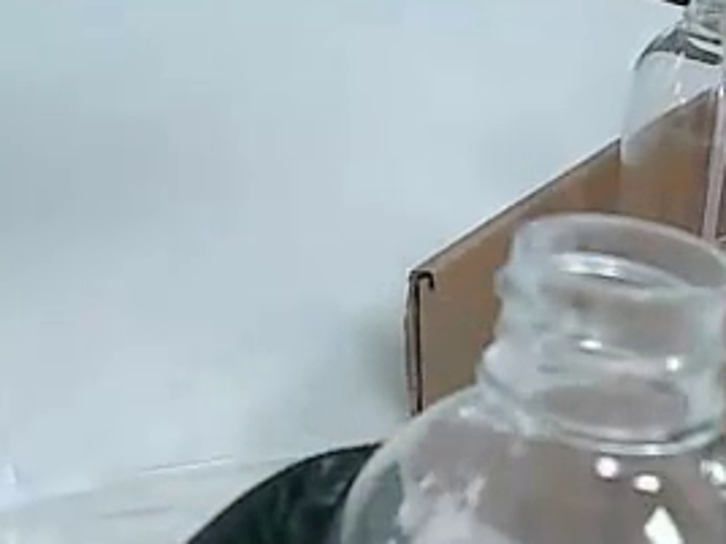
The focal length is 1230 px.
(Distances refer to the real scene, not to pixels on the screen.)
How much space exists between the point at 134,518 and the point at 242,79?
22.0 centimetres

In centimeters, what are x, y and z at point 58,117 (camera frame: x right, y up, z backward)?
(-10.7, 5.5, -45.9)

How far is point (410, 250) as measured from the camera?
387 mm

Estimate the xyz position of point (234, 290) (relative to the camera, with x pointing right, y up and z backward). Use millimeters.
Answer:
(-38, -6, -374)

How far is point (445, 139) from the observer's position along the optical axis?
439 mm

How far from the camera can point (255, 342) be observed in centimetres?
35.4

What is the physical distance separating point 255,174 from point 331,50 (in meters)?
0.096

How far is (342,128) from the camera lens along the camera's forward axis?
44.9cm

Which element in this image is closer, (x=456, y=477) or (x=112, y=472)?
(x=456, y=477)

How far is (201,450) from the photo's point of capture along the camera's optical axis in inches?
12.66

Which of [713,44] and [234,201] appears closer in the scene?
[713,44]

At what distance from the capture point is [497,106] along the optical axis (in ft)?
1.505

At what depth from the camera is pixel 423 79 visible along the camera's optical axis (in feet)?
1.562

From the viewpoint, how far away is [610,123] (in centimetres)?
44.6

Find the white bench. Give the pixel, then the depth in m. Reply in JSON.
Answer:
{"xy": [98, 125], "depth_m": 0.453}

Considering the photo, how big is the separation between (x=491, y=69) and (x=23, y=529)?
0.262m

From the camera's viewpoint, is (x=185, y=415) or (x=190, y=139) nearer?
(x=185, y=415)

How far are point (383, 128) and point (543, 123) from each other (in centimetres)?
5.8
